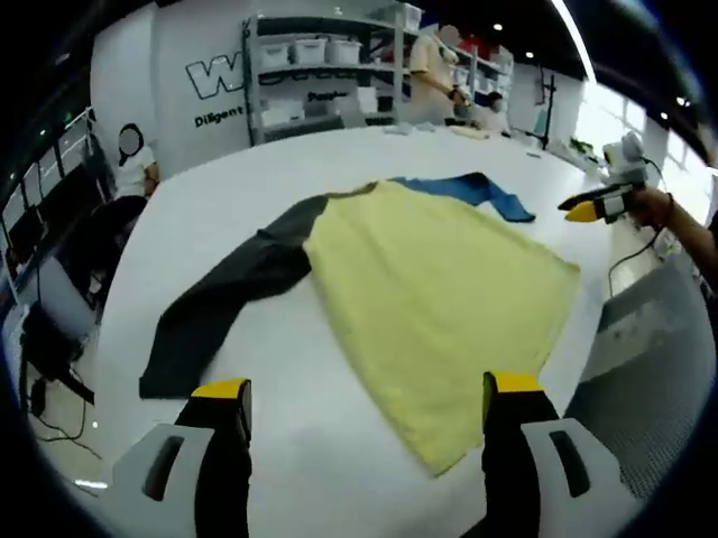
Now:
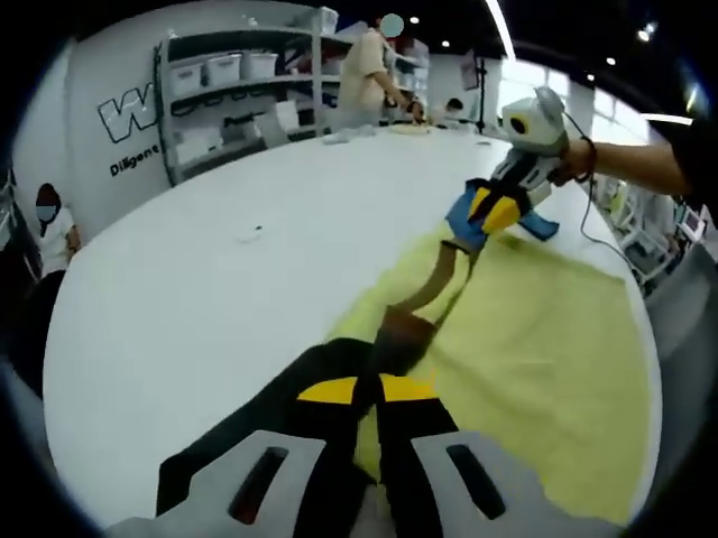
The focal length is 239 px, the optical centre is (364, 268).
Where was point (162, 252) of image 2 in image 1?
[248, 184]
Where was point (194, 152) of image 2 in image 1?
[277, 119]
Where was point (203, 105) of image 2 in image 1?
[291, 78]
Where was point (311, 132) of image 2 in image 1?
[388, 119]
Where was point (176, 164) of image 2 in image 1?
[260, 126]
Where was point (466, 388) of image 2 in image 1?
[374, 255]
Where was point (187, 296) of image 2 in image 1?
[262, 204]
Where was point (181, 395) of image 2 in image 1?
[244, 238]
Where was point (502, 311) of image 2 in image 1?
[426, 237]
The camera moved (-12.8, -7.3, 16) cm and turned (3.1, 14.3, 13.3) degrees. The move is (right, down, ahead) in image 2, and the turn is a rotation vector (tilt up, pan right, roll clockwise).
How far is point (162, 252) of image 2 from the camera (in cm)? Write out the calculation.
Same point in image 1: (248, 184)
Lens distortion: too large to triangulate
Depth by eye ≈ 27.1 cm
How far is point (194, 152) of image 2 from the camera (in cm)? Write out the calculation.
Same point in image 1: (277, 119)
Lens distortion: too large to triangulate
Depth by eye ≈ 131.0 cm
